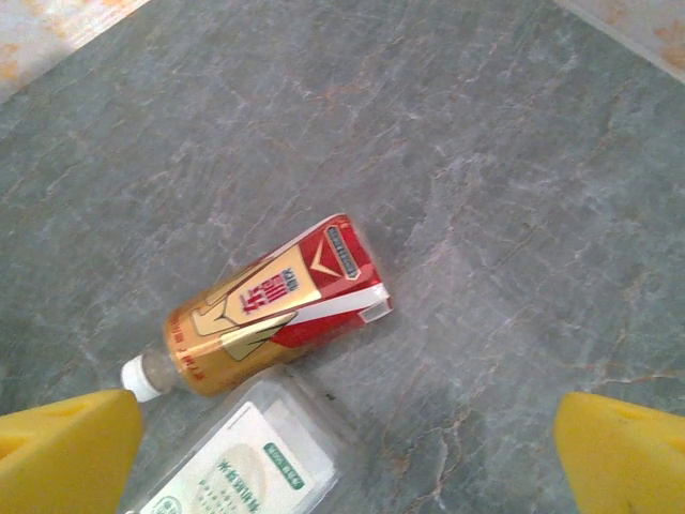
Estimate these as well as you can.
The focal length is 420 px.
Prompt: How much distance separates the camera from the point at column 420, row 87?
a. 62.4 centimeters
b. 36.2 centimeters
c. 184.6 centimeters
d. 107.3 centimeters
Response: b.

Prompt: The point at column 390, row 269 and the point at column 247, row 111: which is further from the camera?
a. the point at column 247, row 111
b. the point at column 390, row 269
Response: a.

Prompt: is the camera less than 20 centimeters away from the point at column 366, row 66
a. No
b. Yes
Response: a.

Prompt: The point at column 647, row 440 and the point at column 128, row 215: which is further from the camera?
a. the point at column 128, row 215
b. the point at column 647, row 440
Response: a.

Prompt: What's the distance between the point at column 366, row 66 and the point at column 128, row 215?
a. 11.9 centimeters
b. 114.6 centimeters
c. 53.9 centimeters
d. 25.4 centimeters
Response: d.

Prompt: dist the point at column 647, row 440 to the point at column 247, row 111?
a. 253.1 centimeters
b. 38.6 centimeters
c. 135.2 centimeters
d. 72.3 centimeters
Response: b.

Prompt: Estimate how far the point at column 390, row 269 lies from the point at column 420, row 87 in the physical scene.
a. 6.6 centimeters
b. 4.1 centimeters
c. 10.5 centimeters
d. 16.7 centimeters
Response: d.

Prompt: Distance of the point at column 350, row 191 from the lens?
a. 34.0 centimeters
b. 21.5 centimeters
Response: a.

